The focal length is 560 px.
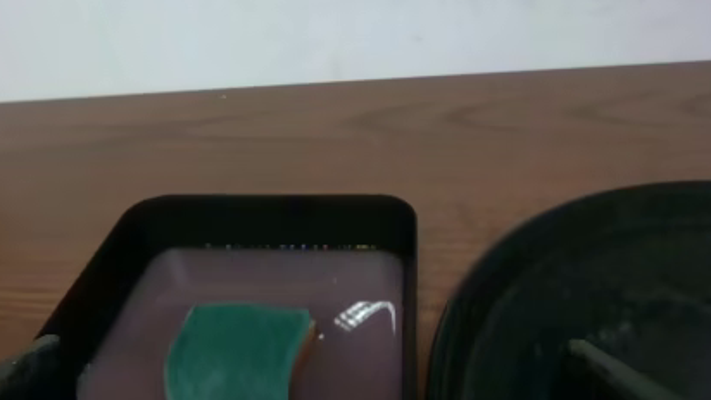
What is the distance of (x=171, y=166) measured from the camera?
48.3 cm

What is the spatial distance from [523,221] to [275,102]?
0.29 m

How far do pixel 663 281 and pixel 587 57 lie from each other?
0.33 meters

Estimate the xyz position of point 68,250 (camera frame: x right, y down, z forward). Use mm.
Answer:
(-208, 37, 391)

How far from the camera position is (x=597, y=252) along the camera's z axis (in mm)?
352

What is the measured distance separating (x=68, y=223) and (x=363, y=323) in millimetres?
255

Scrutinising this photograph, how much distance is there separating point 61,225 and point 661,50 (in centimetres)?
58.5

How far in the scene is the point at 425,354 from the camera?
299 mm

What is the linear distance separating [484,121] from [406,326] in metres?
0.26

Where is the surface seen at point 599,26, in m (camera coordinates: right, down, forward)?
(0.241, -0.173, 0.565)

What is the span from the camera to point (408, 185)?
0.43 metres

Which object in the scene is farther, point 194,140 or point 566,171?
point 194,140

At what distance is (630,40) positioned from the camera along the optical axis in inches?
22.58

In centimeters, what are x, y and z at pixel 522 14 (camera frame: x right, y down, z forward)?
(16.3, -18.4, 55.8)

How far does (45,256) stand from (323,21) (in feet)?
1.12

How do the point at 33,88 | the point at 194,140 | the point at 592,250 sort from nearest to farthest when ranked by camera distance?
the point at 592,250 < the point at 194,140 < the point at 33,88

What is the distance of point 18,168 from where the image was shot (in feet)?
1.64

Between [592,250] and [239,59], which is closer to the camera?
[592,250]

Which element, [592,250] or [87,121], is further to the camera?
[87,121]

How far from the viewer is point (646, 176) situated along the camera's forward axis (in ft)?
1.38

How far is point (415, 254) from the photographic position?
0.32 meters

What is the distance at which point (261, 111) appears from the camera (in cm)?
56.0

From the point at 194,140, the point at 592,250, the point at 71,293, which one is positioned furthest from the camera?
the point at 194,140
